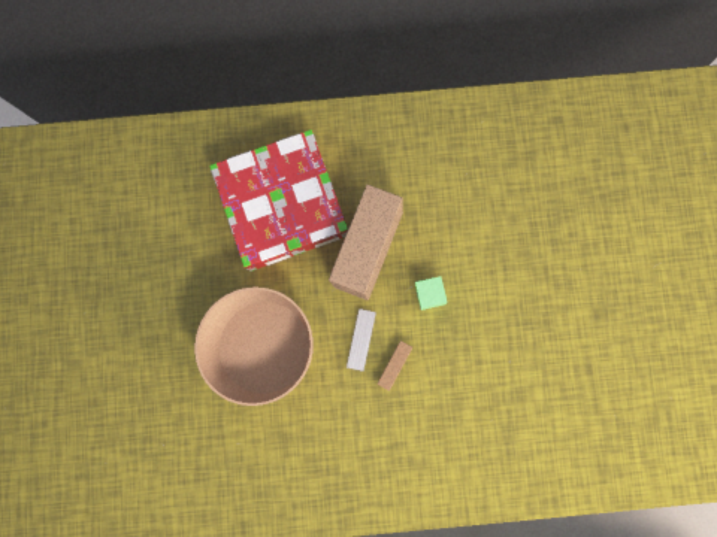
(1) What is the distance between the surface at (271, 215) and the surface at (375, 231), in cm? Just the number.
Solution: 14.4
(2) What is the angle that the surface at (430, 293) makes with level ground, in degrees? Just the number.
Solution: 0
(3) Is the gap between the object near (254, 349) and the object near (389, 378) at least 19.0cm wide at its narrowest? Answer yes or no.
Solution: No.
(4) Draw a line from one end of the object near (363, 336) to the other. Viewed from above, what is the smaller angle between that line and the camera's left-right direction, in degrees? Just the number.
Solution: 78
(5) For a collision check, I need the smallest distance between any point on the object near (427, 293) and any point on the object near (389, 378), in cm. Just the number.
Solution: 4.7
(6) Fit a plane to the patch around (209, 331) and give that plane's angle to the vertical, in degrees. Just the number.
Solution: 9
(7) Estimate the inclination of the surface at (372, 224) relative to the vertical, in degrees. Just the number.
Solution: 90
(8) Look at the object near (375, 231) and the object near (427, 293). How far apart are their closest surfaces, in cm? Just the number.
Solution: 4.9
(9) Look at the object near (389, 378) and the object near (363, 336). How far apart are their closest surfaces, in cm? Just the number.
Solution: 2.3
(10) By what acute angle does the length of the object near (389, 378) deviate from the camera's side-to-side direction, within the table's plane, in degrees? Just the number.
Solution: 61
